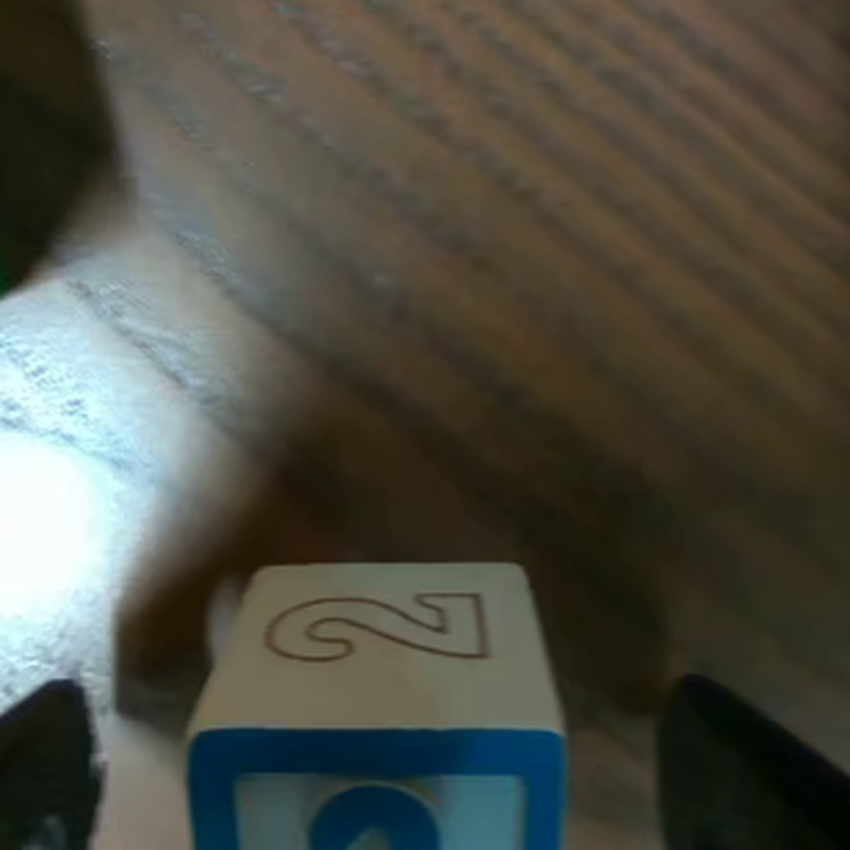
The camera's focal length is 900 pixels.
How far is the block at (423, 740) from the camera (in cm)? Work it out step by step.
True size ≈ 2.8 cm
Edge pixels: (189, 740), (564, 740)
Apparent size = 564 - 189 = 375 px
Depth = focal length · true size / apparent size = 900 · 2.8 / 375 = 6.7 cm
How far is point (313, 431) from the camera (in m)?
0.094
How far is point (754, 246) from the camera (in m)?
0.086
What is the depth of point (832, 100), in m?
0.083
